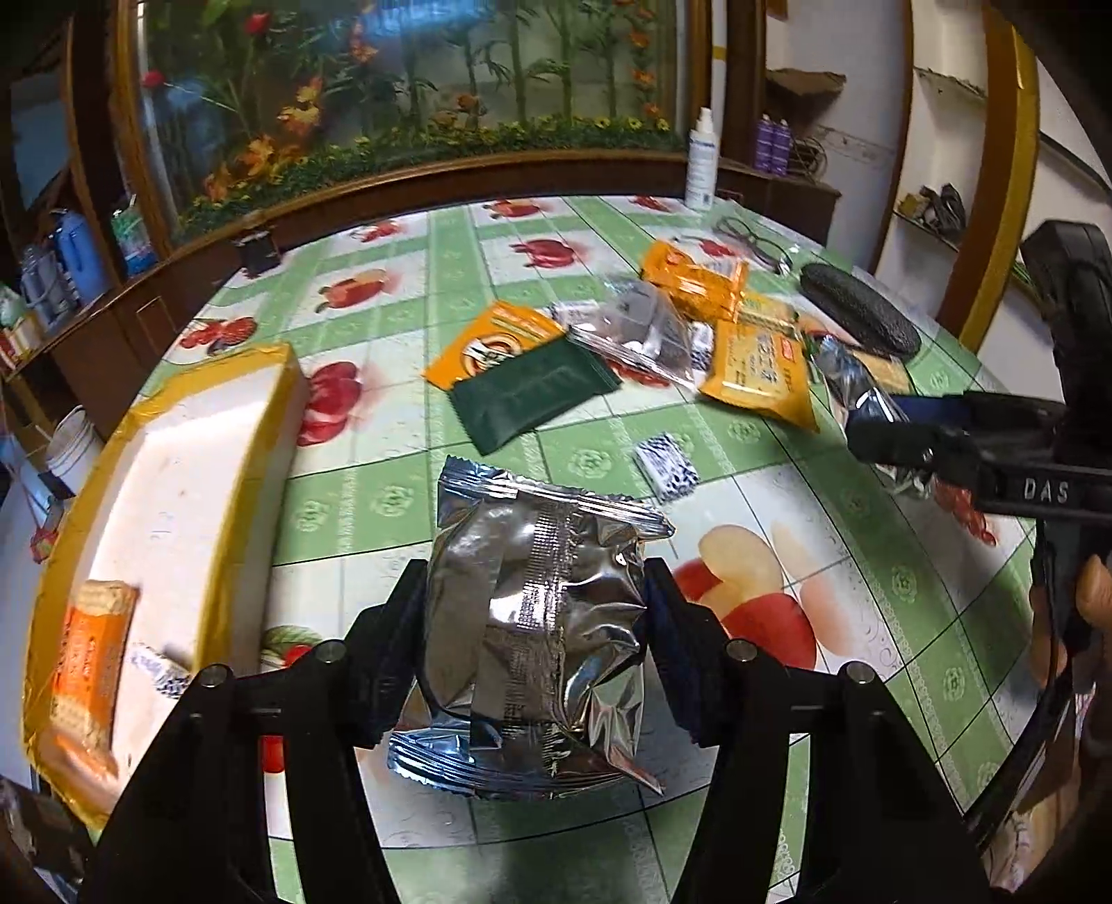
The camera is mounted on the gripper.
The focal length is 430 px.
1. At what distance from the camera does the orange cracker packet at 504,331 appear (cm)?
The depth is 27.8 cm.
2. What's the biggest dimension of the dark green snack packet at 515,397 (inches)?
around 3.6 in
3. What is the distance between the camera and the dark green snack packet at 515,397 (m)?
It's 0.240 m away.
